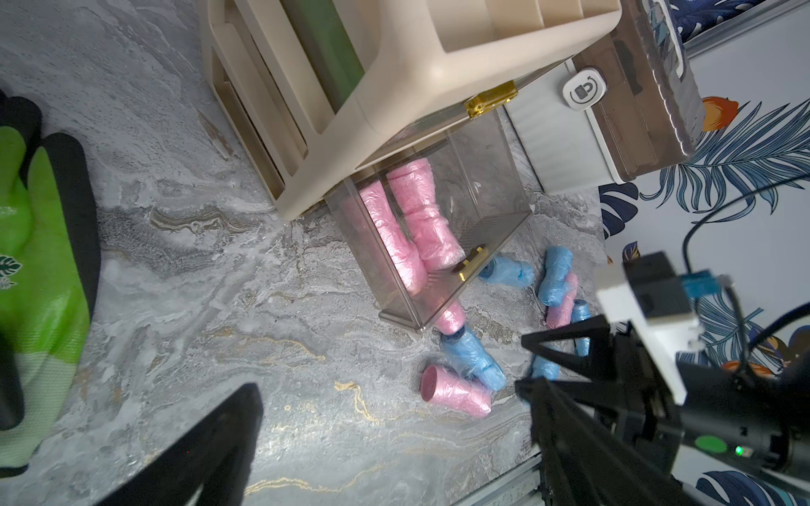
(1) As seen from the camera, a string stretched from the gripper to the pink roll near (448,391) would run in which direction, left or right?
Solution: Right.
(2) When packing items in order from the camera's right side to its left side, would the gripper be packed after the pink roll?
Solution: Yes.
